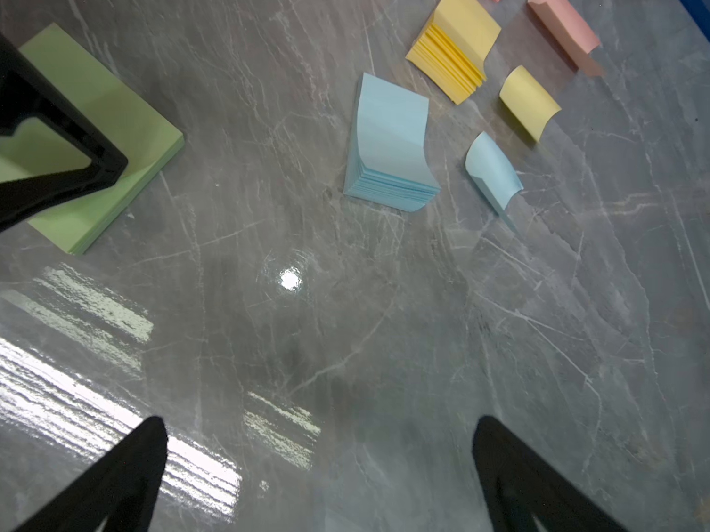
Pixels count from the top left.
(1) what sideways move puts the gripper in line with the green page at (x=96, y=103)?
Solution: 115 mm to the left
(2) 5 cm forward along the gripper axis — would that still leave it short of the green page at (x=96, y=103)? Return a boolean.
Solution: true
